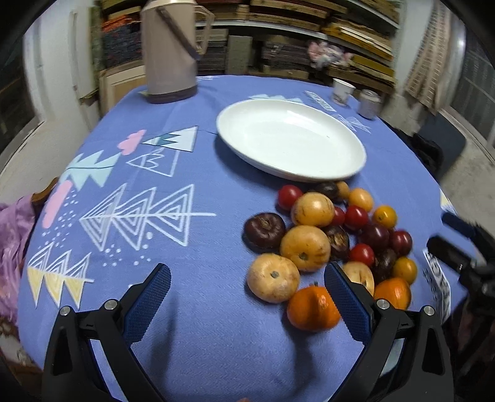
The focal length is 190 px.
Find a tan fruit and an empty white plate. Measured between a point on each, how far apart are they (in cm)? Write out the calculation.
Tan fruit: pixel (274, 281), depth: about 14.3 cm
Empty white plate: pixel (291, 142), depth: about 30.6 cm
Difference in the image plane: about 18.1 cm
Depth difference = 30.6 - 14.3 = 16.3 cm
Distance = sqrt(difference in the image plane^2 + depth difference^2) = sqrt(18.1^2 + 16.3^2) = 24.4 cm
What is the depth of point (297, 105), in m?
0.36
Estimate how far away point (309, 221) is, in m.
0.17
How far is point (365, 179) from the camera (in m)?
0.28
